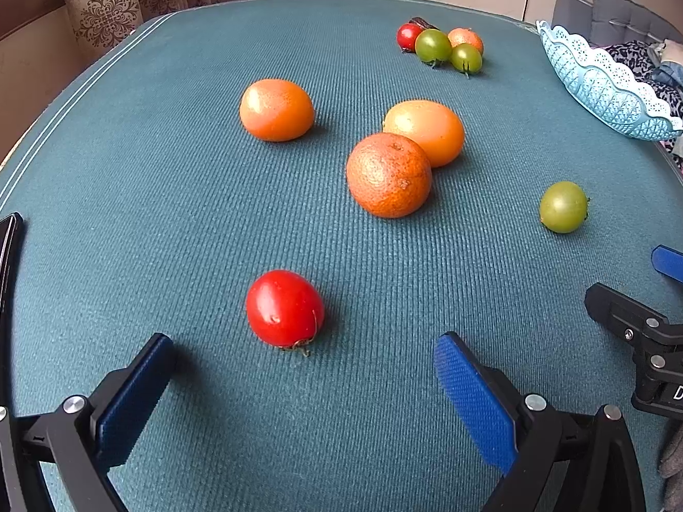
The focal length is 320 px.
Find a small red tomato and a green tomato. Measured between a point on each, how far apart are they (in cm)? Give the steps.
Small red tomato: pixel (284, 309), depth ≈ 10.1 cm
Green tomato: pixel (562, 210), depth ≈ 12.2 cm
Difference across the image ≈ 14.5 cm
Depth difference = 12.2 − 10.1 = 2.1 cm
Distance = √(difference across the image² + depth difference²) = √(14.5² + 2.1²) = 14.7 cm
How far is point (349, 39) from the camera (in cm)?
27.5
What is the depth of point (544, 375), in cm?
9.8
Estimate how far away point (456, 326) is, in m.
0.116
